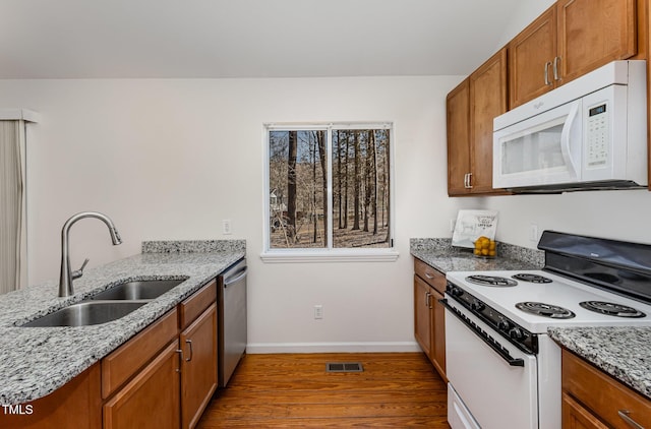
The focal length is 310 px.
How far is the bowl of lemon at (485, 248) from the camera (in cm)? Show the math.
Edges: (473, 247), (496, 247)
Real size: about 17.9 cm
Size in the image = 496 - 473 = 23 px
Distance from the camera = focal length * real size / size in the image = 310 * 17.9 / 23 = 241.3 cm
